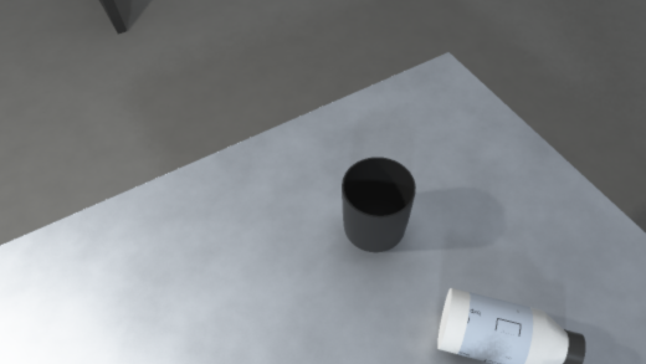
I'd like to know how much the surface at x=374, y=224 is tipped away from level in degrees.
90
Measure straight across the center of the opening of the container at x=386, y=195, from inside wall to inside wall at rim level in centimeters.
6
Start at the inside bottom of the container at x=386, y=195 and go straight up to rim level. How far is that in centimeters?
6
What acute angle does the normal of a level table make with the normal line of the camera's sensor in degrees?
36
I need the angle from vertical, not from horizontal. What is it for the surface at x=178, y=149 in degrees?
90
